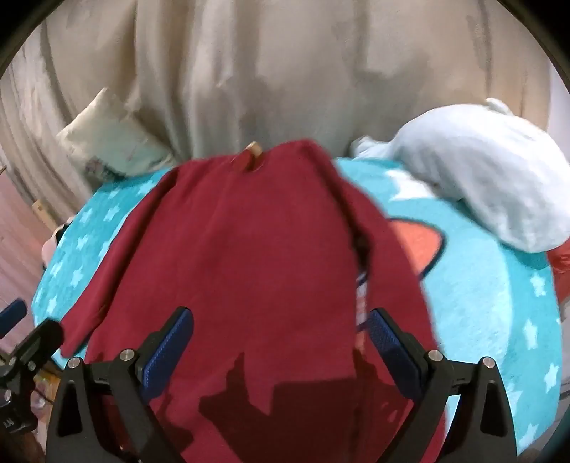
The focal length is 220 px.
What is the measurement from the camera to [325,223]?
0.23 m

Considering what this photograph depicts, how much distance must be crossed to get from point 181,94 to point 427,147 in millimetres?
499

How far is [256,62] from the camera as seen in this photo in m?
0.29

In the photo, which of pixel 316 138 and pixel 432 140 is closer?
pixel 432 140

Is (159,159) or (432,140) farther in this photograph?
(159,159)

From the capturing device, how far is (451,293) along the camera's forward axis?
0.628 feet

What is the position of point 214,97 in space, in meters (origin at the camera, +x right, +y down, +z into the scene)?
(-0.139, -0.303, 0.363)

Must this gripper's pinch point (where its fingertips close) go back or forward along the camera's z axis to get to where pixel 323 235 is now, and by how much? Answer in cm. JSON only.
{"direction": "forward", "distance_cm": 9.2}

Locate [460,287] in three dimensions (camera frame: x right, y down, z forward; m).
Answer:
(0.212, 0.051, 0.192)

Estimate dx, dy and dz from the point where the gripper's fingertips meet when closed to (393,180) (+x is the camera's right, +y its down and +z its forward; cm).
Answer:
(17.2, -13.6, 16.9)

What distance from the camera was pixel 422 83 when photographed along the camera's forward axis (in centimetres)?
20.1

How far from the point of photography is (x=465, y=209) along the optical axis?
0.22 meters

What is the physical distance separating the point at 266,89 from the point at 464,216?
1.283 ft

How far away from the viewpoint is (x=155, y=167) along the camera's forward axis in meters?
0.51

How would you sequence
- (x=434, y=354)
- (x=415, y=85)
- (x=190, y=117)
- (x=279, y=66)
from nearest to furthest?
(x=434, y=354) → (x=415, y=85) → (x=279, y=66) → (x=190, y=117)

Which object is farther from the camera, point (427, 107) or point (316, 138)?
point (316, 138)

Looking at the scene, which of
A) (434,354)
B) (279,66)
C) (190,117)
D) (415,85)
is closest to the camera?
(434,354)

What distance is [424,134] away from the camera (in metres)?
0.22

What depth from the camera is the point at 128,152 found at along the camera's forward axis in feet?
1.41

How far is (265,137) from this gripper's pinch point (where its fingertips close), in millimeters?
385

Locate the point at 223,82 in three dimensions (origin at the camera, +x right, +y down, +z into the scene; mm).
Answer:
(-115, -321, 334)

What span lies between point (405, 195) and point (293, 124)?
24.1 cm

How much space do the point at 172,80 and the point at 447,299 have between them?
63.2cm

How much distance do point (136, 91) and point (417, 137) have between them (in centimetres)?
63.0

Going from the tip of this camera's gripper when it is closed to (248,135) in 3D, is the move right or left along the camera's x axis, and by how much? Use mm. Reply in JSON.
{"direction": "left", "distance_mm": 73}

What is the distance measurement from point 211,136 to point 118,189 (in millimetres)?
378

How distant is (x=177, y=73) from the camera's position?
13.19 inches
